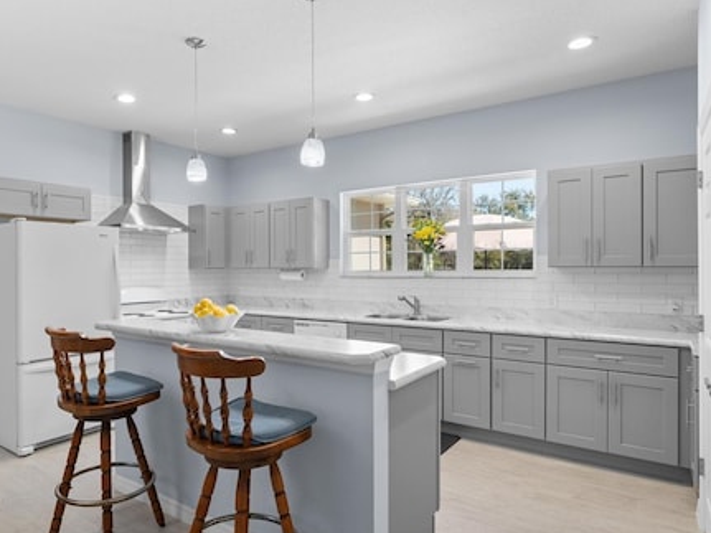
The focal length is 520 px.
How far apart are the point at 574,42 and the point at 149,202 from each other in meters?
4.14

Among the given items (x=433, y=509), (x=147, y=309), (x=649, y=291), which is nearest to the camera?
(x=433, y=509)

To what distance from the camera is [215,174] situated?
6.53m

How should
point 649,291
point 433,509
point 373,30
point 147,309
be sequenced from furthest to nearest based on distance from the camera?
point 147,309, point 649,291, point 373,30, point 433,509

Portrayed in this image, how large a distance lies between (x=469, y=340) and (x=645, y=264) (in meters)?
1.33

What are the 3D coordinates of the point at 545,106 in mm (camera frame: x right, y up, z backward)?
(1577, 1350, -4591)

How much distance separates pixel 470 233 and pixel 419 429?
283 cm

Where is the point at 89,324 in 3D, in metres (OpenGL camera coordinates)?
(-2.22, -0.48, -4.14)

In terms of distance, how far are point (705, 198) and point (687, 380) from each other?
1.44m

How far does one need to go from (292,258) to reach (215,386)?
318 cm

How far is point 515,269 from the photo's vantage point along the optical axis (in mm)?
4765

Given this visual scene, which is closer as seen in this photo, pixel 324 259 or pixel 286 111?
pixel 286 111

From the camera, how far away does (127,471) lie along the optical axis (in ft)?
10.3

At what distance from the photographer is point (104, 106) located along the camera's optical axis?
4.47 m

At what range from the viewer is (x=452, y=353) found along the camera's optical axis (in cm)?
431

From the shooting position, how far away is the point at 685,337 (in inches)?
150

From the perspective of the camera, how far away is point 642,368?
363 centimetres

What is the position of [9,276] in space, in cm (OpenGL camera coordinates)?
(-266, -8, -375)

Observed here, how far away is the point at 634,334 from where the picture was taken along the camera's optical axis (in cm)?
392

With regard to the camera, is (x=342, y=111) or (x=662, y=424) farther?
(x=342, y=111)

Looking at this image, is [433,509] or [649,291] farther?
[649,291]

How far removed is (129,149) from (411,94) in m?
2.96

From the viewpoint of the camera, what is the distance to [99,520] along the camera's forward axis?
107 inches
